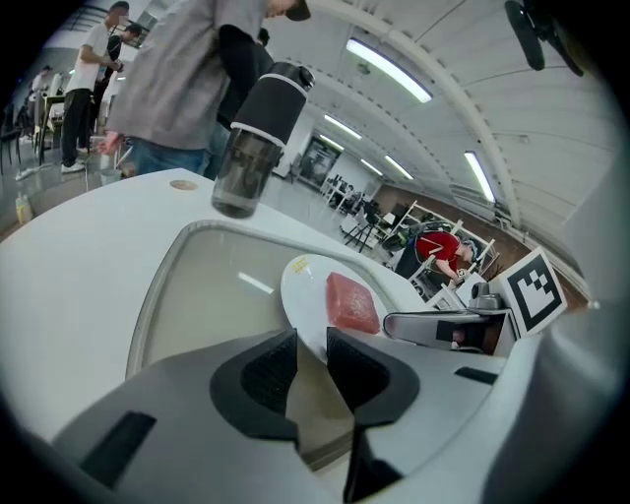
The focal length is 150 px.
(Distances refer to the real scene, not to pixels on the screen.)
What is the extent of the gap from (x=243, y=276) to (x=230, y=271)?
0.014 metres

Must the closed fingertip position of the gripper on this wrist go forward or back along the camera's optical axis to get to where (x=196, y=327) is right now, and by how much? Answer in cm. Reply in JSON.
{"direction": "back", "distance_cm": 2.3}

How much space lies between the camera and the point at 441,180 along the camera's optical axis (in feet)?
10.641

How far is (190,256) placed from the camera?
0.420 ft

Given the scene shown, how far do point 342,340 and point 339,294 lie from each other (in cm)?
6.7

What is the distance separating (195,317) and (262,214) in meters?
0.246

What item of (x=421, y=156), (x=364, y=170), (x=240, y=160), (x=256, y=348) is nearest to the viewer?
(x=256, y=348)

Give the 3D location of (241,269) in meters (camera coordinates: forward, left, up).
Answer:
(0.156, 0.079, -0.017)

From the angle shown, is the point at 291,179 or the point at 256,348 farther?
the point at 291,179

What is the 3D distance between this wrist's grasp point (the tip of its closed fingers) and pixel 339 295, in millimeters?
43

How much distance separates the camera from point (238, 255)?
0.555 feet

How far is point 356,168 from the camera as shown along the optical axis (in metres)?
5.165

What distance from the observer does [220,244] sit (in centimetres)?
16.6

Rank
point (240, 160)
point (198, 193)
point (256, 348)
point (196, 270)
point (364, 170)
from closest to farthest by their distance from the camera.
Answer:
1. point (256, 348)
2. point (196, 270)
3. point (240, 160)
4. point (198, 193)
5. point (364, 170)

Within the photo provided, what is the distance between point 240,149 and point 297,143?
6330mm

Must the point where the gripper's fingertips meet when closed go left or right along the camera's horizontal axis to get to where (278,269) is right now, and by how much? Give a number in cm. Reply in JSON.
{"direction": "left", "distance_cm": 5.3}

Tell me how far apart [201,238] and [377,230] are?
157.14 inches

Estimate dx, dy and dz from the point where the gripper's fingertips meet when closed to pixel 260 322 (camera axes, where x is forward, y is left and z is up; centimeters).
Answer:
(1.0, 5.4, -0.7)

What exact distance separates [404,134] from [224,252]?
4.283 metres

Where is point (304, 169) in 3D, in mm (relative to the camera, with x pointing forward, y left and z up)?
(5409, 330, 3304)

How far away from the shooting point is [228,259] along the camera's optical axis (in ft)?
0.513

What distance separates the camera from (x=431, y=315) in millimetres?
121

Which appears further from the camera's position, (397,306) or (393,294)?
(393,294)

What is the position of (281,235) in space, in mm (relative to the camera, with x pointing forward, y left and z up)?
(261, 57, 32)

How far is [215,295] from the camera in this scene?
0.378ft

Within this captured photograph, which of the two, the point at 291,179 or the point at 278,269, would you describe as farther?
the point at 291,179

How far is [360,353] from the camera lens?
0.069 metres
